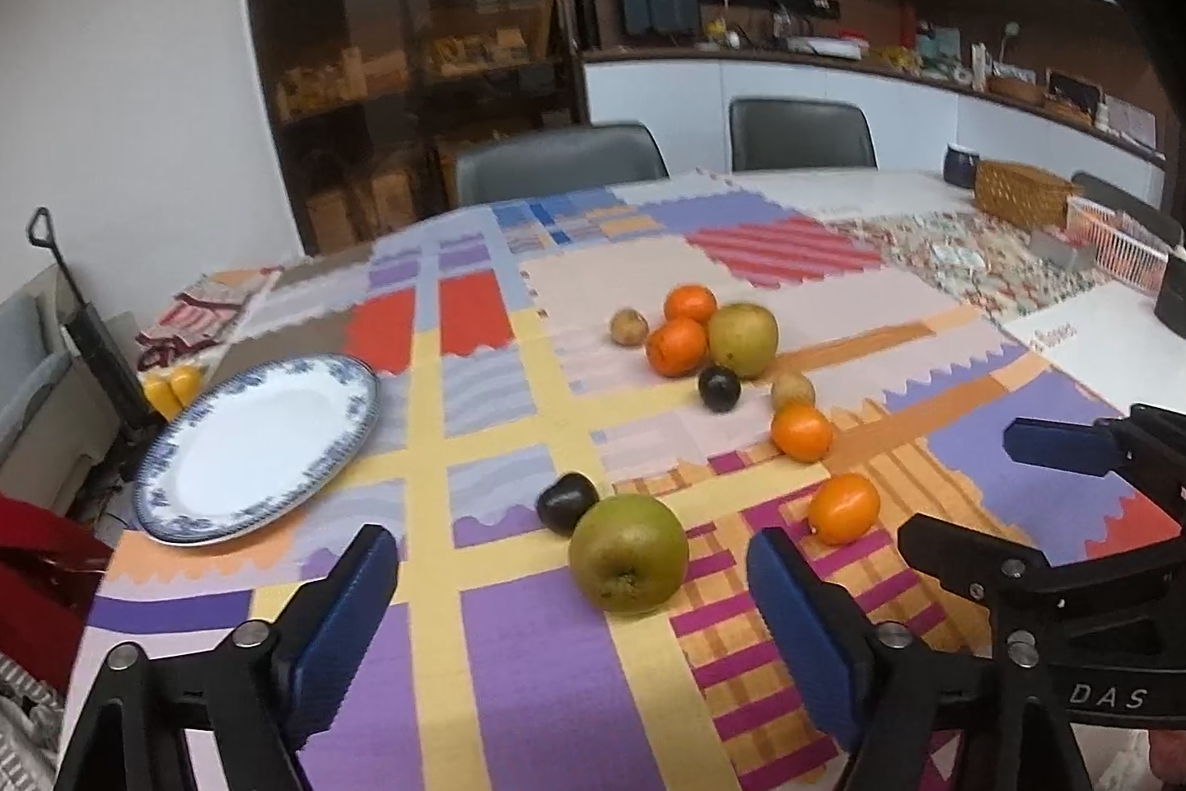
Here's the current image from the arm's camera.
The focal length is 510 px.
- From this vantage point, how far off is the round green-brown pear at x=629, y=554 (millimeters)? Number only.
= 179
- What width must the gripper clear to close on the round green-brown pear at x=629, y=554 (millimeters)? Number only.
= 47
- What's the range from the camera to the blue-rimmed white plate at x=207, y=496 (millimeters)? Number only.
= 277
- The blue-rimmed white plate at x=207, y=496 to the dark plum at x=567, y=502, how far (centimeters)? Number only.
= 25.2
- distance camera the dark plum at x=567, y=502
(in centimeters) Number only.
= 22.9
